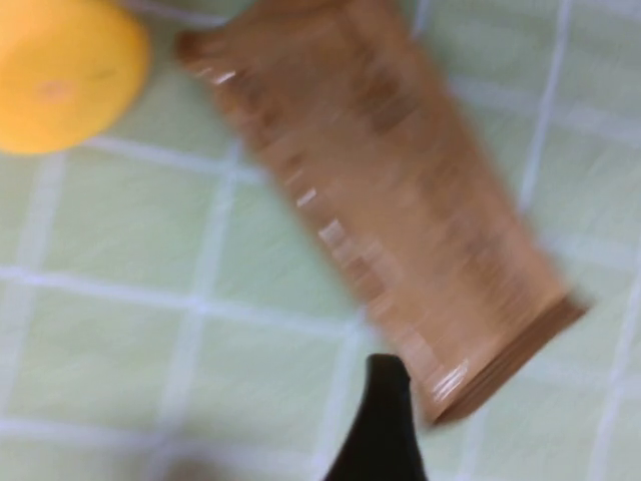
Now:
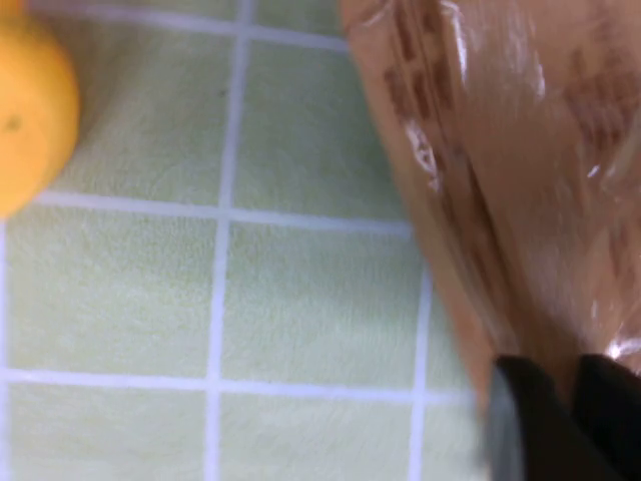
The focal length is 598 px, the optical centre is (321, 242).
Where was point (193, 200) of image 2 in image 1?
[210, 154]
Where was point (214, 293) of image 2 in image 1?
[218, 224]
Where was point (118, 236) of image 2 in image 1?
[151, 174]
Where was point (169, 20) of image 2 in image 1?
[209, 22]
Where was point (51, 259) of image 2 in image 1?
[98, 184]
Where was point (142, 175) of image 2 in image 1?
[175, 131]
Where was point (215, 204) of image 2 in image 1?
[226, 159]
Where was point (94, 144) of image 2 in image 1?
[142, 103]
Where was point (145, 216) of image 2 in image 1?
[173, 161]
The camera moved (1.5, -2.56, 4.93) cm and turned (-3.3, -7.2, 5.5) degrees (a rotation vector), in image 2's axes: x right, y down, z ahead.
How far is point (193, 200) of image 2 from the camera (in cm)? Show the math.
Same point in image 1: (210, 154)
Lens distortion: small
With the camera's turn undone = (210, 154) rotated by (3.3, 7.2, -5.5) degrees = (276, 128)
Disparity in x = 276 - 193 = 83 px
Pixels from centre = 276 - 321 = -45 px
Depth = (focal length · move right - pixels from centre · move ahead) / disparity = (598 · 1.5 - (-45) · 4.93) / 83 = (897 - (-221.85)) / 83 = 1118.85 / 83 = 13.5 cm
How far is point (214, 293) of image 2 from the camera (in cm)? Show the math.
Same point in image 1: (218, 224)
Lens distortion: small
With the camera's turn undone = (218, 224) rotated by (3.3, 7.2, -5.5) degrees = (291, 196)
Disparity in y = 196 - 293 = -97 px
Pixels from centre = 196 - 242 = -46 px
Depth = (focal length · move down - pixels from centre · move ahead) / disparity = (598 · (-2.56) - (-46) · 4.93) / (-97) = (-1530.88 - (-226.78)) / (-97) = -1304.1 / (-97) = 13.4 cm
